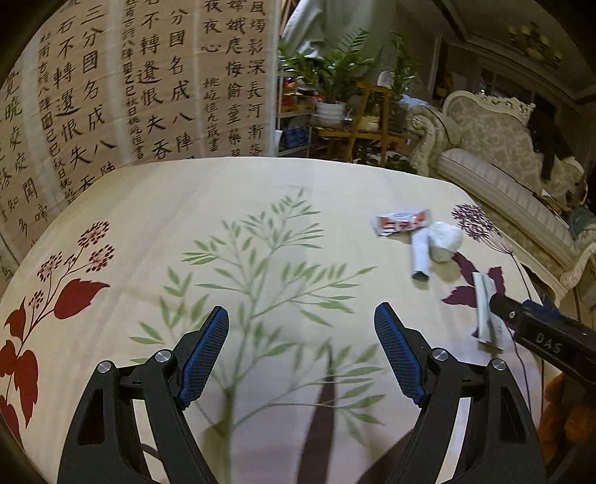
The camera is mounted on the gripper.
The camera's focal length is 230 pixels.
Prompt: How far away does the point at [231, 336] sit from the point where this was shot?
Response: 0.147m

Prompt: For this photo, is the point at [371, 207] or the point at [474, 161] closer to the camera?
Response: the point at [371, 207]

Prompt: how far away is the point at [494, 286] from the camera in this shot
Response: 0.183m

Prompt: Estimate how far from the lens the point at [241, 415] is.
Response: 0.108m

